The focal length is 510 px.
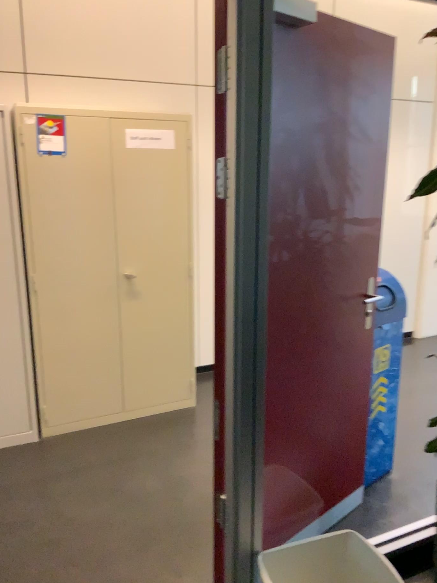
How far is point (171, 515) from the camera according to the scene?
240cm

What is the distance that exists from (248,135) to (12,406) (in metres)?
2.27

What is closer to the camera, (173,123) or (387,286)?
(387,286)

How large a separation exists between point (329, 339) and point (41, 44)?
248cm

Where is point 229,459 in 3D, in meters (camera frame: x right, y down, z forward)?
(0.03, 0.54, 1.65)

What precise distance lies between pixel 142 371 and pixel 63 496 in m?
0.95

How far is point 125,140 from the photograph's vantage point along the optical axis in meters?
2.93

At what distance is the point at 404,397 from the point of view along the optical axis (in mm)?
3717

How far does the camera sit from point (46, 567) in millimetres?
2086

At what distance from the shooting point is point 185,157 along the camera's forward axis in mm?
3245

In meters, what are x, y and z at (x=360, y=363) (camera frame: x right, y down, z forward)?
(0.63, 0.32, 2.28)

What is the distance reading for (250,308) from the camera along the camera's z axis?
1.62 meters

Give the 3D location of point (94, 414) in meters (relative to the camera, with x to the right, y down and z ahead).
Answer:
(-0.77, 0.77, 3.22)

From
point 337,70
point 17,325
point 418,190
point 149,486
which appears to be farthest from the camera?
point 17,325

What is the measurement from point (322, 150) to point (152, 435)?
6.60 ft

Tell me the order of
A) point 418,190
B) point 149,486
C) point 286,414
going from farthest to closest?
point 149,486
point 286,414
point 418,190

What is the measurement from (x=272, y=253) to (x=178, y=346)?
1954mm

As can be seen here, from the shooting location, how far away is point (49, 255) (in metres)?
2.90

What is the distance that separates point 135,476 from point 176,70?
102 inches

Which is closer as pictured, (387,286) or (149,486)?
(387,286)

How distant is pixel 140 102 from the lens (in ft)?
11.1

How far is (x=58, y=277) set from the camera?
9.69ft
